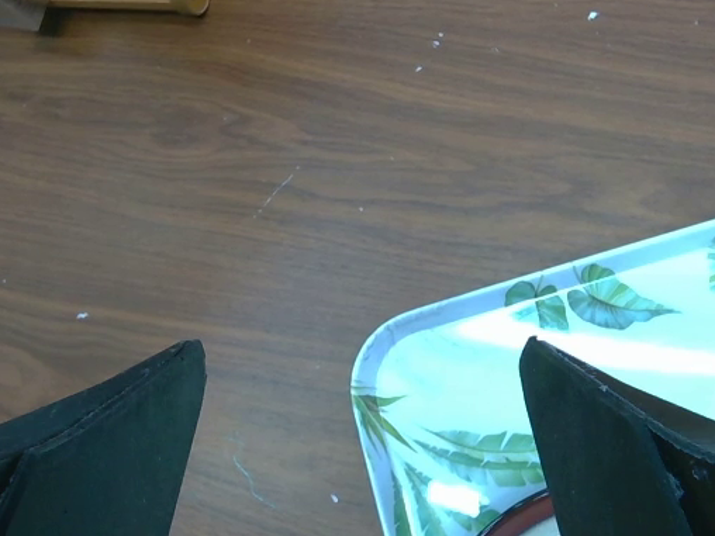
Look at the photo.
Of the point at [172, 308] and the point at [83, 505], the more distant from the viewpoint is the point at [172, 308].
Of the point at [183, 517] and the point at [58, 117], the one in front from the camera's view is the point at [183, 517].
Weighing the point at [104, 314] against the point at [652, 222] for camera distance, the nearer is the point at [652, 222].
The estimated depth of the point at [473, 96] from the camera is three hundred forty-four millimetres.
